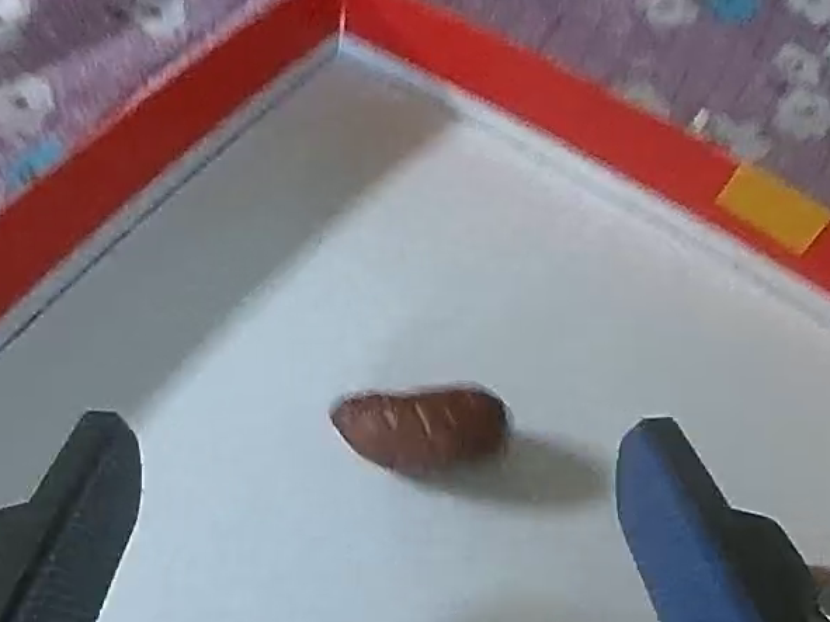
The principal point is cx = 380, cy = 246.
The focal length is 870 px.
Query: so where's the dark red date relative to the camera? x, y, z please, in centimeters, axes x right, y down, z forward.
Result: (0.9, 3.8, 15.7)
